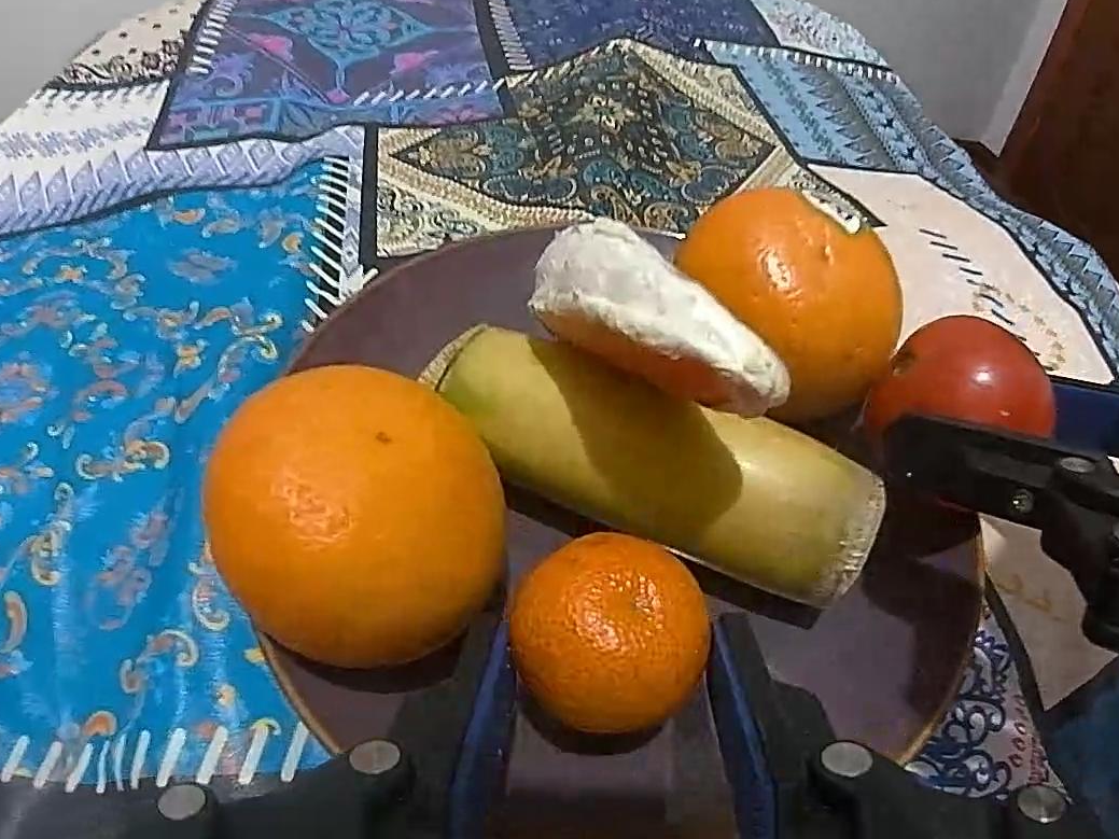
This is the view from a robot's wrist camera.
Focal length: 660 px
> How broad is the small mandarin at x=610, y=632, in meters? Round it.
0.03 meters
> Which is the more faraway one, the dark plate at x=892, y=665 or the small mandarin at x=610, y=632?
The dark plate
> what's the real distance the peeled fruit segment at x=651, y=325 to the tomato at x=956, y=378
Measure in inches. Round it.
3 inches
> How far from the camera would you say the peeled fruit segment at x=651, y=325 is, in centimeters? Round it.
11 centimeters
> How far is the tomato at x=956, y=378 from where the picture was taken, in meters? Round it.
0.14 meters
